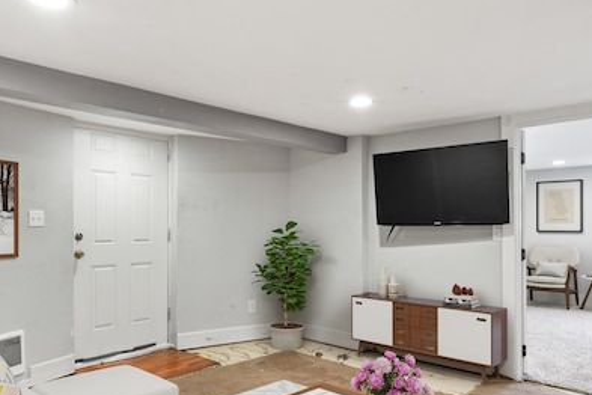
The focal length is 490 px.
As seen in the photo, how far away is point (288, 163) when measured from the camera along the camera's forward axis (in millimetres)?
5701

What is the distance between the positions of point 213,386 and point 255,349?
1224 mm

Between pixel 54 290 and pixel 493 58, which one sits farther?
pixel 54 290

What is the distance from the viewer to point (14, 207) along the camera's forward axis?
11.9ft

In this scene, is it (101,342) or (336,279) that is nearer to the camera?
(101,342)

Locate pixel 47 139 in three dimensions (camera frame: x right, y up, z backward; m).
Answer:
(-2.02, 0.47, -3.89)

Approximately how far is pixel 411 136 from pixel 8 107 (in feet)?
11.5

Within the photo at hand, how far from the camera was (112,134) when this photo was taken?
4559 millimetres

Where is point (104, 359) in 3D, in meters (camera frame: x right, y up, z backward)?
(-1.77, -1.50, -4.37)

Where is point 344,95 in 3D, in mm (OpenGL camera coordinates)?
(344, 731, -3581)

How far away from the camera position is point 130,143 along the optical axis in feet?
15.4

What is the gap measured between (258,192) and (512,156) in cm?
258

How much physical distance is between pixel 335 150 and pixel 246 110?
1.35 m

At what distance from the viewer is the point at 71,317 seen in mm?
4024

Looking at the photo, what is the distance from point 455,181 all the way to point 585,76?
4.63 ft

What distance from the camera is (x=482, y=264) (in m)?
4.34

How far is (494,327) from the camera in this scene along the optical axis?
3912 mm

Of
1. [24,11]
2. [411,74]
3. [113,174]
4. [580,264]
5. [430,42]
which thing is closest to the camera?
[24,11]

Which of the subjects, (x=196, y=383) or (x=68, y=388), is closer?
(x=68, y=388)

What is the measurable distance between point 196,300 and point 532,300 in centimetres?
585

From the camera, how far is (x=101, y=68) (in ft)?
9.51

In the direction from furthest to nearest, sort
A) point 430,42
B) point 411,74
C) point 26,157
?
1. point 26,157
2. point 411,74
3. point 430,42

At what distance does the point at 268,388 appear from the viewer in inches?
147
